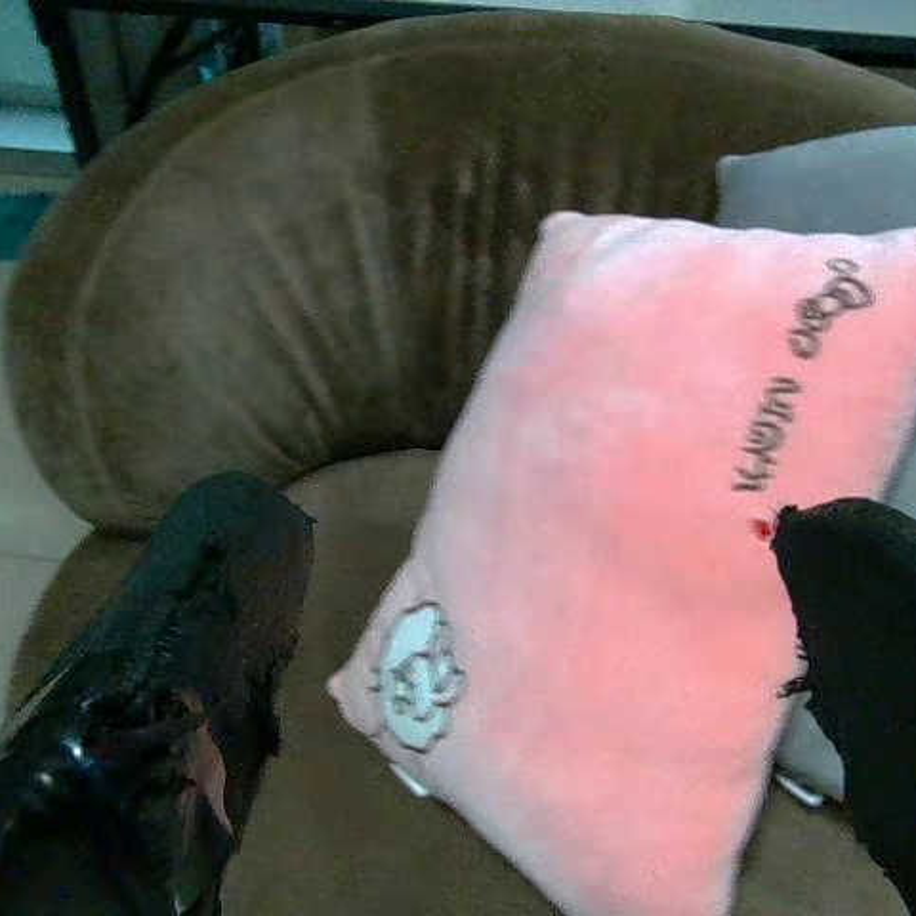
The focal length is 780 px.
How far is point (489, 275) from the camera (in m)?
0.686
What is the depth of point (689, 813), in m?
0.372
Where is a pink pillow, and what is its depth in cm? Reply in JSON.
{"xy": [573, 663], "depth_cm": 39.4}
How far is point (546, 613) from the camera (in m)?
0.405
